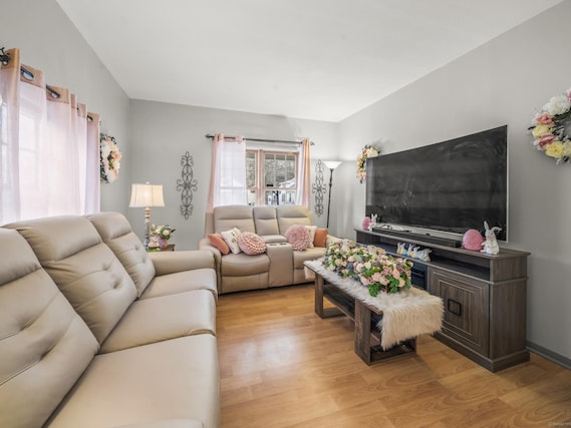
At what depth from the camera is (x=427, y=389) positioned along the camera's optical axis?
1.50 m

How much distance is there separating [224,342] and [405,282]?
1439 millimetres

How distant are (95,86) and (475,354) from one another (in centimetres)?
390

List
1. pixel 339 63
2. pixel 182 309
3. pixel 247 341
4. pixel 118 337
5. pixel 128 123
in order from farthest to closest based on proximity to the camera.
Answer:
pixel 128 123 > pixel 339 63 > pixel 247 341 > pixel 182 309 > pixel 118 337

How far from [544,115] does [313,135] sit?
9.82 ft

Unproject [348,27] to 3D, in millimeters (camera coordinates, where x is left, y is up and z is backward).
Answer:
(-501, 1486, -1996)

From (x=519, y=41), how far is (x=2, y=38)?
3.36m

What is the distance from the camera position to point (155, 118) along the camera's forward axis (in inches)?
140

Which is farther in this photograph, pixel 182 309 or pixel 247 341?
pixel 247 341

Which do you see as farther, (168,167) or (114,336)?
(168,167)

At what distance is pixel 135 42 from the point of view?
7.18 ft

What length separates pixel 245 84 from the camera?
2989 mm

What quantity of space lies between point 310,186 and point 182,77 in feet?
8.07

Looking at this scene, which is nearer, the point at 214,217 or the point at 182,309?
the point at 182,309

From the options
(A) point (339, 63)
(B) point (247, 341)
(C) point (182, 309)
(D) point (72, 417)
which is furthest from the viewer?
(A) point (339, 63)

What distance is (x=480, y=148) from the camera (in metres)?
1.97

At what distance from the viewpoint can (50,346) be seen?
833mm

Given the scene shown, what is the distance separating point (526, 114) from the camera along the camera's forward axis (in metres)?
1.90

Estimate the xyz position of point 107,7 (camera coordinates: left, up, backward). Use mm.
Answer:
(1285, 1493, -1778)

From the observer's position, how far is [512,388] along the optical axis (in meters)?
1.52

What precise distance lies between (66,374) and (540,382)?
2.49 metres

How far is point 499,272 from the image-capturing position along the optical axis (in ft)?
5.57

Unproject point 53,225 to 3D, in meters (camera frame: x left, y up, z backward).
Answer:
(1.15, -0.06, -1.22)
